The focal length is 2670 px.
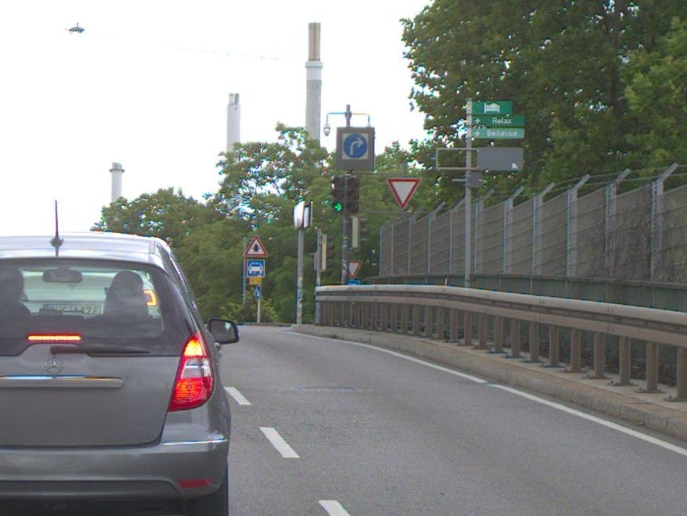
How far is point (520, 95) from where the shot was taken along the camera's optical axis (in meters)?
48.1

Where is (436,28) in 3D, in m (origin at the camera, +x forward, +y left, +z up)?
(50.99, -1.76, 4.32)

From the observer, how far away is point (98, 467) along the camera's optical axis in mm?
12864

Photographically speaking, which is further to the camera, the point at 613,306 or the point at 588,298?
the point at 588,298

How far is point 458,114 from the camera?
5078 centimetres

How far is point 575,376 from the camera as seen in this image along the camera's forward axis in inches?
1177

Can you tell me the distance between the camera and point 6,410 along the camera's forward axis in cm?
1294

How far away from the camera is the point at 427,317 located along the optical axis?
4423cm

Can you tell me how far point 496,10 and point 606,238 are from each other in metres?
10.0

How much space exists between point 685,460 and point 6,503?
834cm

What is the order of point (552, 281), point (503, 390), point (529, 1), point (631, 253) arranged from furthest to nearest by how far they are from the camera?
1. point (529, 1)
2. point (552, 281)
3. point (631, 253)
4. point (503, 390)

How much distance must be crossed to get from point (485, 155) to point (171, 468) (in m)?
36.4

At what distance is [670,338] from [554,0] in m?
19.5

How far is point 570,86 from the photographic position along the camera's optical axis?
45.0m

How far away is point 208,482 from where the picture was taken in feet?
42.6

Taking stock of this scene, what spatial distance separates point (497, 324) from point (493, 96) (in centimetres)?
872

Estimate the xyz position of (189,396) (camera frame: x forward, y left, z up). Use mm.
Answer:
(13001, 750, -671)

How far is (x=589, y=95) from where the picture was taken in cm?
4999

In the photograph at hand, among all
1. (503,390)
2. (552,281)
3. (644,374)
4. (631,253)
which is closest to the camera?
(644,374)

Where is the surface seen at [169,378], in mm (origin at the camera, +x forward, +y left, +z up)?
(12987, 844, -577)

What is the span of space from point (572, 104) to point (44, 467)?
34.2 m

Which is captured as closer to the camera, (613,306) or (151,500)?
(151,500)
